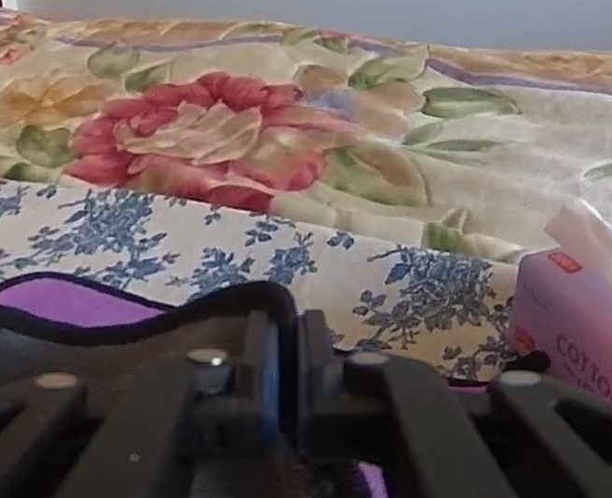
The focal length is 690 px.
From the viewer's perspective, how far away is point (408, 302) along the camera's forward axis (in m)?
0.389

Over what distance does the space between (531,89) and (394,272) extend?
1.231 ft

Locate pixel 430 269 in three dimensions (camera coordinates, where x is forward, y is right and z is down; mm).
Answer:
(403, 73, 13)

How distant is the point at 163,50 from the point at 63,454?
0.806 m

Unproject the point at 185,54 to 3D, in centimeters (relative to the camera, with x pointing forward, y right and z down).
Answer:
(79.8, -14.5, -23.0)

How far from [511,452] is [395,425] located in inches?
0.58

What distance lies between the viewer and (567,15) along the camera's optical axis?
4.554 ft

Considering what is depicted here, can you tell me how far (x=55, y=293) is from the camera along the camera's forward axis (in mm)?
385

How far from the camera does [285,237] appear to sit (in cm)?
43.9

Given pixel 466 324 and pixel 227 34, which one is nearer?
pixel 466 324

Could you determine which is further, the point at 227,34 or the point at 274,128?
the point at 227,34

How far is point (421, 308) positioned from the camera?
0.385 metres

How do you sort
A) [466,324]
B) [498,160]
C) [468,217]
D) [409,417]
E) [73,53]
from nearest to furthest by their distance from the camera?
[409,417], [466,324], [468,217], [498,160], [73,53]

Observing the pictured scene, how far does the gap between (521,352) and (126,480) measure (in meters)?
0.303

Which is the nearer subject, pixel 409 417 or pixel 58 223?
pixel 409 417

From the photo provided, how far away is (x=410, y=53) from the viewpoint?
0.773 metres

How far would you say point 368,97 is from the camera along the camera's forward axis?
0.698 m

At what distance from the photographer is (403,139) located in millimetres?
621

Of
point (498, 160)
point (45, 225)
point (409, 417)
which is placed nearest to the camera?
point (409, 417)

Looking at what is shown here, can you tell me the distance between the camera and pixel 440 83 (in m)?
0.714

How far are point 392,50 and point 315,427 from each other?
74.3 centimetres

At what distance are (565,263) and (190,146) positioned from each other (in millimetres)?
394

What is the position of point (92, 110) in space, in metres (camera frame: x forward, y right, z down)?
(0.696, -0.225, -0.143)
